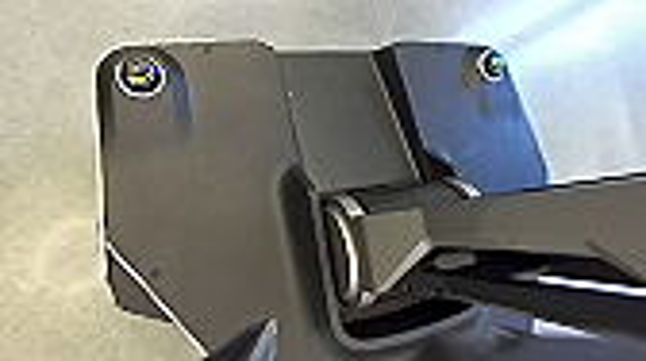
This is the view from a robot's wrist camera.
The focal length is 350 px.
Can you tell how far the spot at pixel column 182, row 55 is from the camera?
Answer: From the lens, the spot at pixel column 182, row 55 is about 0.448 m away.
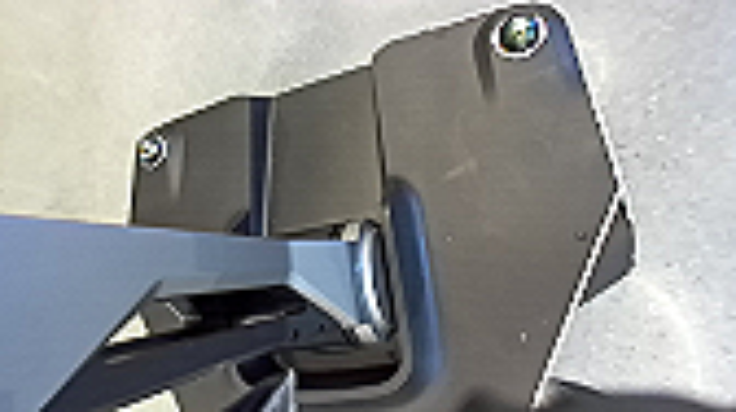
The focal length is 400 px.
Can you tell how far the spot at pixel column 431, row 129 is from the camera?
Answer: From the lens, the spot at pixel column 431, row 129 is about 0.451 m away.
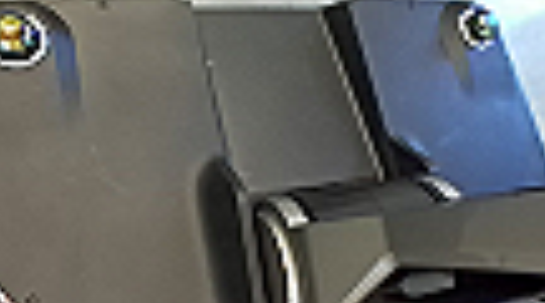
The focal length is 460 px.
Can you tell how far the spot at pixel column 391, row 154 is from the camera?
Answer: From the lens, the spot at pixel column 391, row 154 is about 0.526 m away.
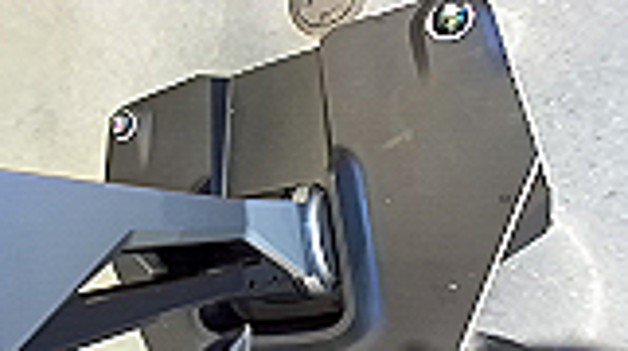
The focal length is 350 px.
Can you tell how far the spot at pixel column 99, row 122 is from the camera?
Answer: From the lens, the spot at pixel column 99, row 122 is about 1.010 m away.
